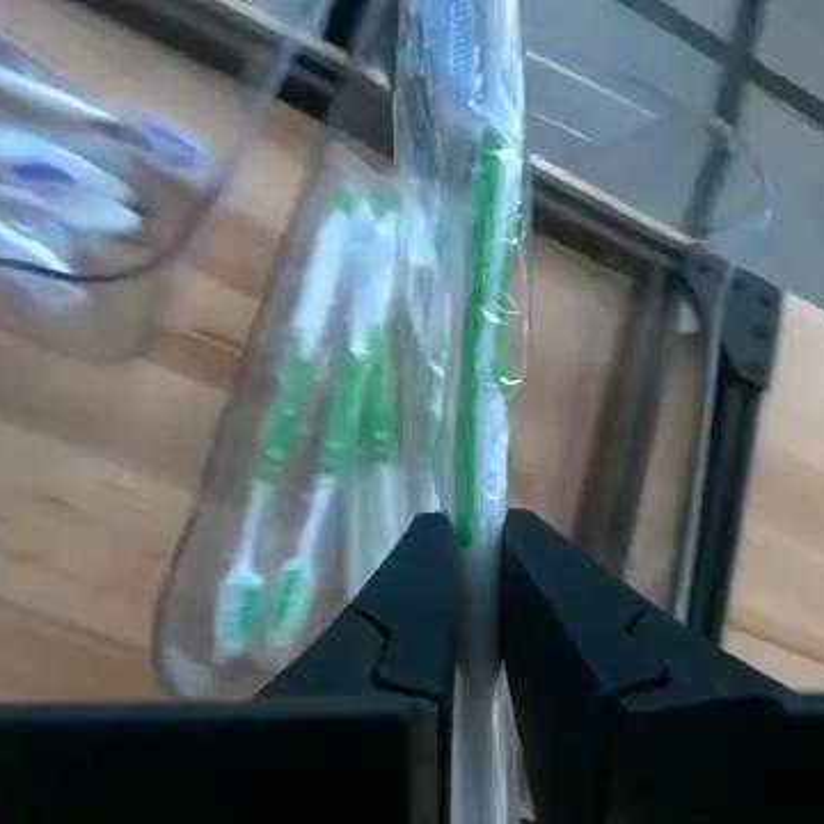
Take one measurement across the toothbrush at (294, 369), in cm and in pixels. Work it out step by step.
Actual span: about 20.0 cm
Edges: (227, 660), (336, 194)
Span in pixels = sqrt((336 - 227)^2 + (660 - 194)^2) = 479 px
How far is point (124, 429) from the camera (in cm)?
28.8
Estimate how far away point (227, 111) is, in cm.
32.9
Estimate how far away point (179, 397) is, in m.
0.297
